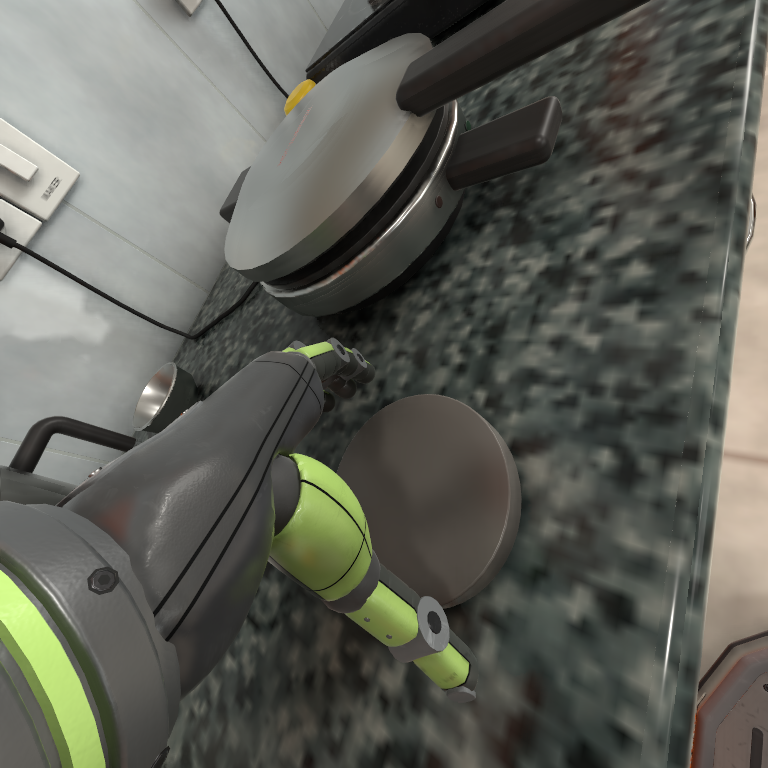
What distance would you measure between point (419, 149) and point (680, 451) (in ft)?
0.763

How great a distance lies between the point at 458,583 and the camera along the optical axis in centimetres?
15.6

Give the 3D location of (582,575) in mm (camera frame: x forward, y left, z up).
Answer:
(145, -80, -77)

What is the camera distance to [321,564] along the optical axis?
0.099 meters

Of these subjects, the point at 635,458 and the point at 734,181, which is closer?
the point at 635,458

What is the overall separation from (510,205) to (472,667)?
26.8 cm

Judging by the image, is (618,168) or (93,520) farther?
(618,168)

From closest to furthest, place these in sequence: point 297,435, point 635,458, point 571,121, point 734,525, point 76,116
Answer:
point 297,435 → point 635,458 → point 571,121 → point 76,116 → point 734,525

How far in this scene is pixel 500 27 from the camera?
16.6 centimetres

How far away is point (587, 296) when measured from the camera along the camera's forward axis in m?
0.193

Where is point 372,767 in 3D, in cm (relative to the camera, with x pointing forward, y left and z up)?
(16.1, 0.5, -17.3)

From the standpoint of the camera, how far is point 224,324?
486 millimetres

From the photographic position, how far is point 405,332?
266 millimetres

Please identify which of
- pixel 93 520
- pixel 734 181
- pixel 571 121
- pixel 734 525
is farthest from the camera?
pixel 734 525

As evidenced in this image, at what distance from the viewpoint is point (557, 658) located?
139 mm

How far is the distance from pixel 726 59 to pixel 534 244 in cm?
13.7

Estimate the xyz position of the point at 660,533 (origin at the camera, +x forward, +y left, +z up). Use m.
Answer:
(0.136, -0.105, -0.057)

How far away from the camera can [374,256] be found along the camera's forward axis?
0.247m

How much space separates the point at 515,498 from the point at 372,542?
0.078 metres

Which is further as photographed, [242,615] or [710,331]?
[710,331]

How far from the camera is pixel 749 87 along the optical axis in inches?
7.43

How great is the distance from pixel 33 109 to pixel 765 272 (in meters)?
1.408

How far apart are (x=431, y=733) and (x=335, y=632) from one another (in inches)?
2.64
